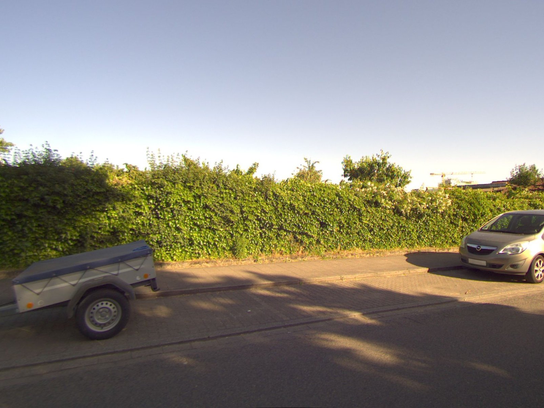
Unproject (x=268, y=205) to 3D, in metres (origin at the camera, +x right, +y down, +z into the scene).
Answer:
(-0.09, 0.03, 8.91)

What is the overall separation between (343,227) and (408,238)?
2662 mm

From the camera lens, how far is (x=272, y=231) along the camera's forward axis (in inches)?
356

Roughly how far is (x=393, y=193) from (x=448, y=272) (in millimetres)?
3953

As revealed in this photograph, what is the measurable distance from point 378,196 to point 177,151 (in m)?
6.13

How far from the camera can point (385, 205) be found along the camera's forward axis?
10674 mm

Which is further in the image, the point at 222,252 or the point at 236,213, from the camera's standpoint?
the point at 236,213

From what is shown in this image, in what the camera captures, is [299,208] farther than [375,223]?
No

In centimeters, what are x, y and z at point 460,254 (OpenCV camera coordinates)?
(454, 118, 783)

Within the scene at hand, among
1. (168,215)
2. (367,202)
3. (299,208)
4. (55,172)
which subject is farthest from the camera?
(367,202)

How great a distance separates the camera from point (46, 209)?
22.9 feet

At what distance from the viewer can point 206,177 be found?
8203 millimetres

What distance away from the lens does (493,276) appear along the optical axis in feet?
22.7

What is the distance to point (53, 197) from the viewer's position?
7109 mm

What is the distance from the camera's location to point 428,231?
11.3 m

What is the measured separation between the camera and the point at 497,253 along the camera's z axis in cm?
719

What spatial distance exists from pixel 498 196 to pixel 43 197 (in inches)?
587

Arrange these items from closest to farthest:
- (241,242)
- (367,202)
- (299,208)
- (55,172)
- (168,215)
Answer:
(55,172)
(168,215)
(241,242)
(299,208)
(367,202)

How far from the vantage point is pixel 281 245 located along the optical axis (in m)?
8.90

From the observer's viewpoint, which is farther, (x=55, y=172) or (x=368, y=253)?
(x=368, y=253)

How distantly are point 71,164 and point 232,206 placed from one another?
11.6 ft

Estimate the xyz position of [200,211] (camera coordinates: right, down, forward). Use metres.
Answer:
(-1.73, 0.19, 8.21)

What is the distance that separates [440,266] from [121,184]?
25.2 feet
